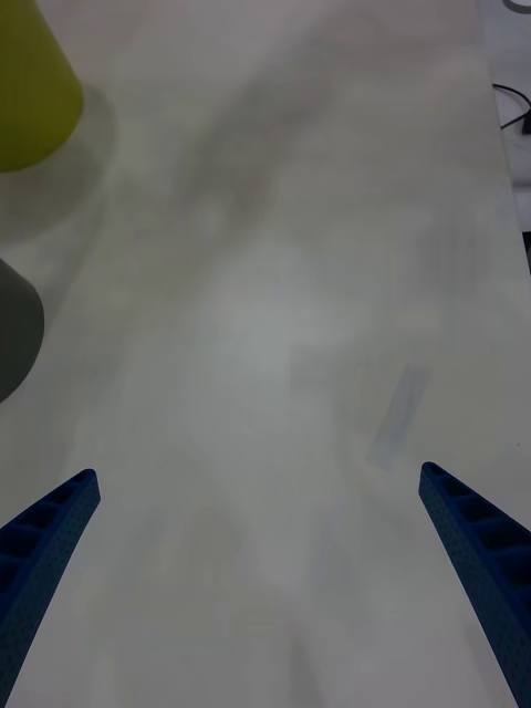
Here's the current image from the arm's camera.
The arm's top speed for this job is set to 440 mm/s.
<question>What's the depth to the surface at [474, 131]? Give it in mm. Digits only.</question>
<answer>400</answer>
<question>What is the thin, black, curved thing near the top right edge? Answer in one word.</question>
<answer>Cable</answer>
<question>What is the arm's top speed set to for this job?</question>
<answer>440 mm/s</answer>
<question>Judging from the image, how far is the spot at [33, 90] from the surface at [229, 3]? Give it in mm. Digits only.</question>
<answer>265</answer>
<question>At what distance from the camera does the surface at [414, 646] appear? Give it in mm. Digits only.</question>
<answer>283</answer>
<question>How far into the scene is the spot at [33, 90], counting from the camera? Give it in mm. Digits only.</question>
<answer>441</answer>
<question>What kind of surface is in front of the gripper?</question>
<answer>It is a smooth, plain whitish surface, like a tabletop.</answer>
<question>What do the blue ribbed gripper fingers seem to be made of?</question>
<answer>Plastic or rubber</answer>
